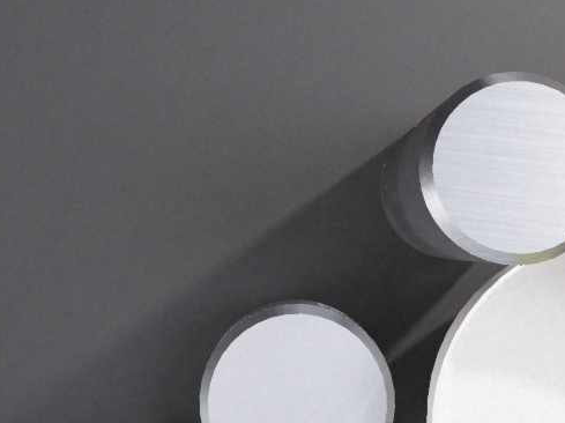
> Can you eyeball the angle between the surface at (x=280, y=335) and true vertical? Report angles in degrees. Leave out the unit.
90
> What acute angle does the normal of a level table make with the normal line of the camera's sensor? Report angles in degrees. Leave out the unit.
2
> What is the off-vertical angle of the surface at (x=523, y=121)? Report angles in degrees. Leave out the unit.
90
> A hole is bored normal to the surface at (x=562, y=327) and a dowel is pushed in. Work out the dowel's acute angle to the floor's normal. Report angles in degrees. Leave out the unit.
0
